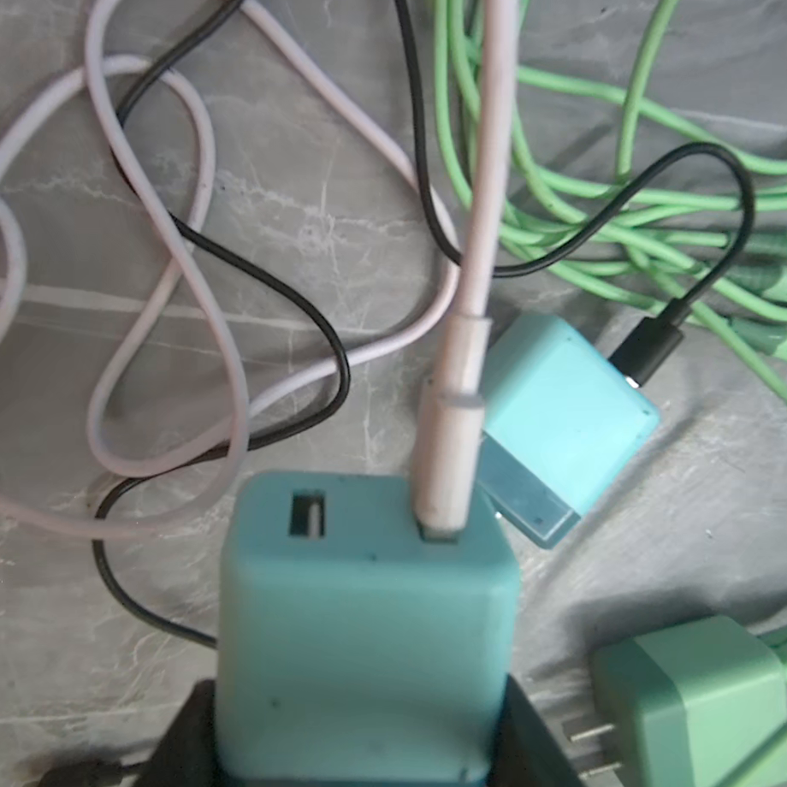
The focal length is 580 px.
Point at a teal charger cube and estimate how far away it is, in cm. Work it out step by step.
Pixel: (367, 617)
Opposite edges: (220, 648), (509, 659)
Size in the image = √((509 - 220)² + (659 - 648)²) = 289 px
Actual size ≈ 3.9 cm
Depth = focal length × actual size / size in the image = 580 × 3.9 / 289 = 7.8 cm
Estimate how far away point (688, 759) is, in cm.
15.9
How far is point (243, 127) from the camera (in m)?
0.152
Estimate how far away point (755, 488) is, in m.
0.179
